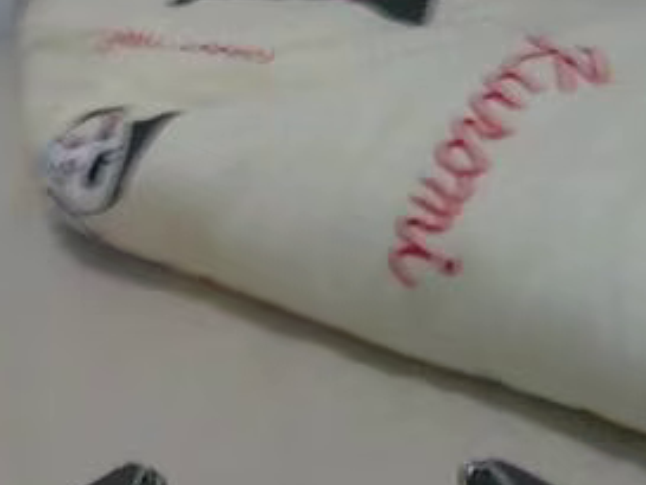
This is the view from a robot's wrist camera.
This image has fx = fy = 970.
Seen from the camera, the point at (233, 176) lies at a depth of 47.5 centimetres.
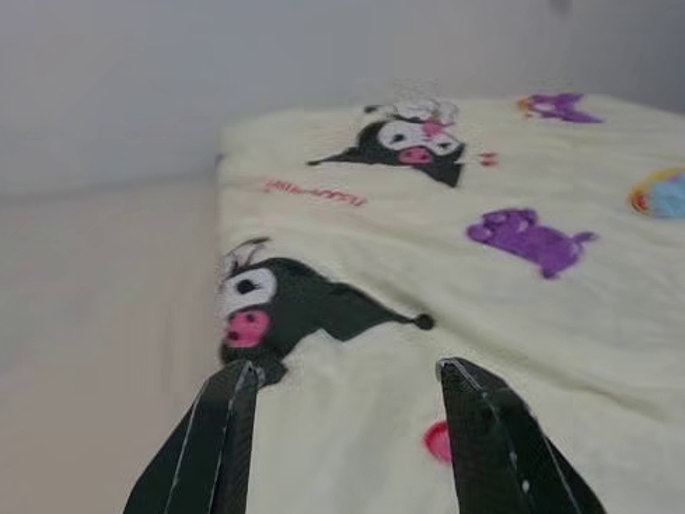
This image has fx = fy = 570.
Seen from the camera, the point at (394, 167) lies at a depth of 77.3 centimetres.
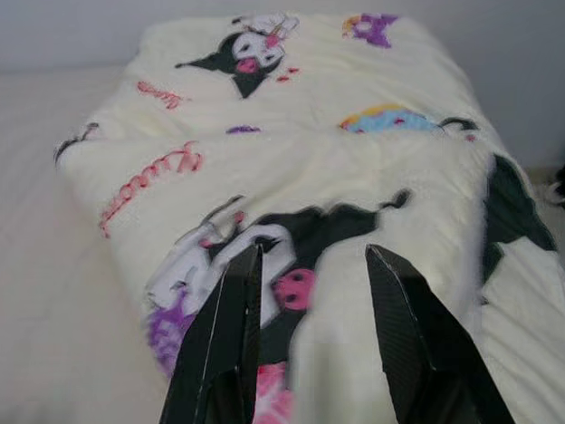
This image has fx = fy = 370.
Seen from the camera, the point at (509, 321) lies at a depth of 31.9 centimetres.
